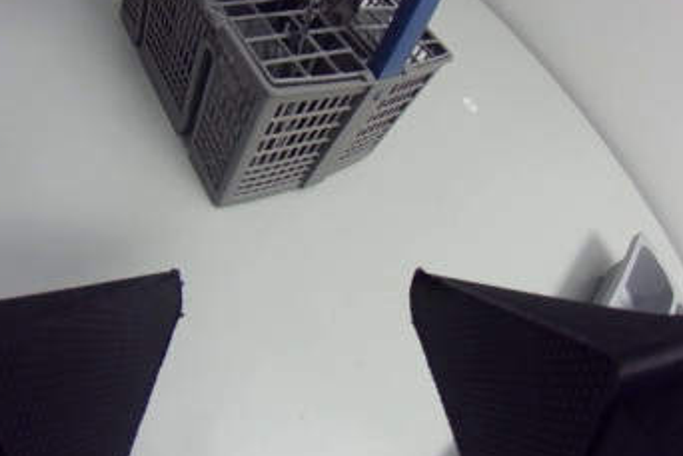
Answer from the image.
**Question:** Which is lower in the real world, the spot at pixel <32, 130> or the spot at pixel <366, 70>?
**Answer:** the spot at pixel <32, 130>

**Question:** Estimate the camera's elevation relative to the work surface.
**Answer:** ~258 mm

